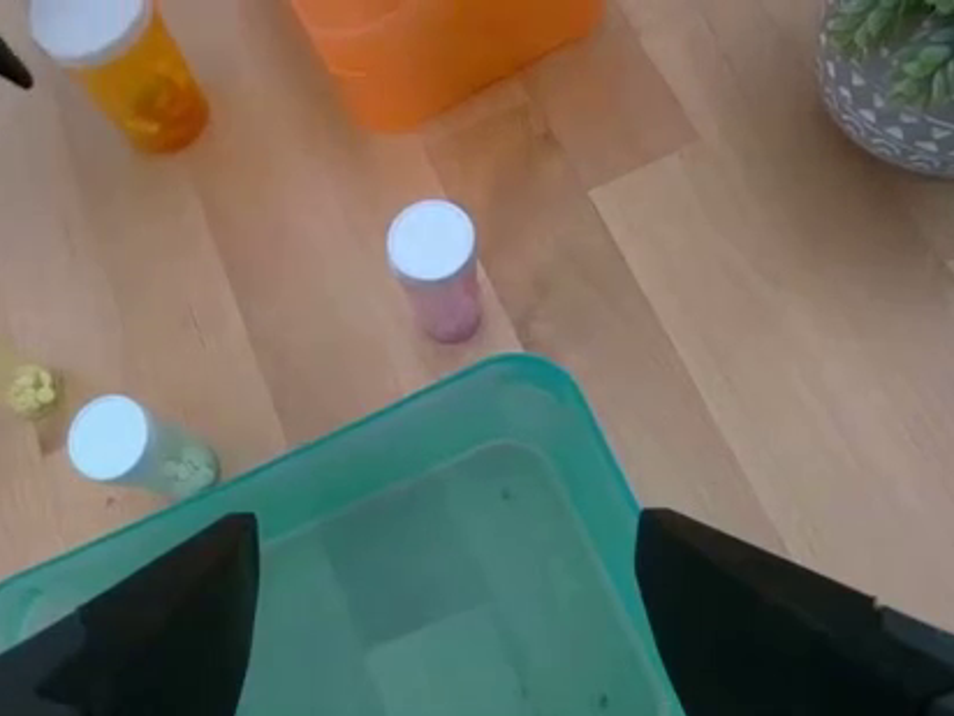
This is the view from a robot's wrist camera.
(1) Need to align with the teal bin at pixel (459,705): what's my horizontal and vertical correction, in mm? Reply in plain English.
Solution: About 15mm right and 121mm down.
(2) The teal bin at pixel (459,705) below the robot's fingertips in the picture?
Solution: Yes.
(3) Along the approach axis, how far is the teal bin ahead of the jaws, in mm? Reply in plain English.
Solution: The teal bin: 103mm.
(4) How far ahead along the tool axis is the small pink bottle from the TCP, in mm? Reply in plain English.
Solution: Looks like 133mm.
